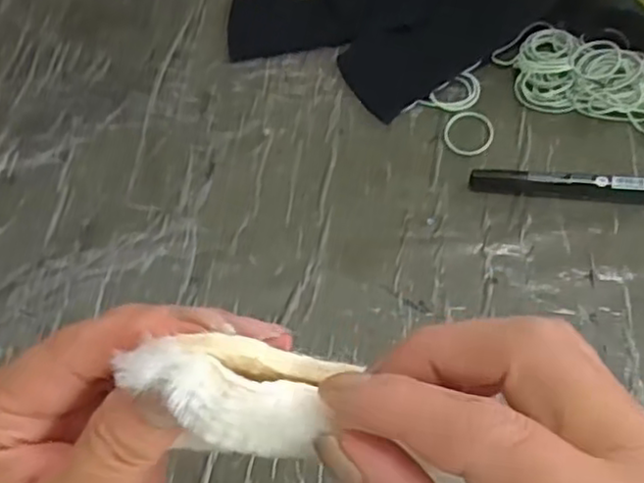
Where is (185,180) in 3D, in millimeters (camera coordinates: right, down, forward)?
(-108, -49, 574)

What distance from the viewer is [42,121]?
62.7 cm

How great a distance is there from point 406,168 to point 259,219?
0.123 meters

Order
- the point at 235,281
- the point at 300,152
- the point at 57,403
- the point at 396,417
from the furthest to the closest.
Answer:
the point at 300,152 > the point at 235,281 > the point at 57,403 > the point at 396,417

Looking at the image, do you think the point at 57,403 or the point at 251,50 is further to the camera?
the point at 251,50

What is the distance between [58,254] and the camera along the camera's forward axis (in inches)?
21.89

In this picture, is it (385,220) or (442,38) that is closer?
(385,220)

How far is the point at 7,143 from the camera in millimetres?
619

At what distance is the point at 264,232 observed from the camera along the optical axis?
53.9 centimetres

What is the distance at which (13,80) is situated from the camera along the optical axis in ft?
2.162

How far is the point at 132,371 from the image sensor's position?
0.173 m

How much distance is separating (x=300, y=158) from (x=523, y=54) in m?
0.209

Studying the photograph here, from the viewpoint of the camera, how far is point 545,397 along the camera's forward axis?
15.8 centimetres

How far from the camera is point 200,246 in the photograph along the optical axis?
541 millimetres

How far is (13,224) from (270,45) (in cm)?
26.2

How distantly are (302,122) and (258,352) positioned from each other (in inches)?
16.85

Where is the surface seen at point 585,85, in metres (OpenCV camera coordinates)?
(0.213, -0.127, 0.543)

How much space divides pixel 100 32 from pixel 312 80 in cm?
21.5

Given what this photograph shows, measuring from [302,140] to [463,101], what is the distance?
13.8 cm

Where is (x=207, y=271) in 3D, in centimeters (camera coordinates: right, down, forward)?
(-8.5, 2.3, 52.8)

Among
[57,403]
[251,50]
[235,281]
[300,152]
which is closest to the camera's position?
[57,403]

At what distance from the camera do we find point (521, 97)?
561 mm

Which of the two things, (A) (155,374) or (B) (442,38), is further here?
(B) (442,38)
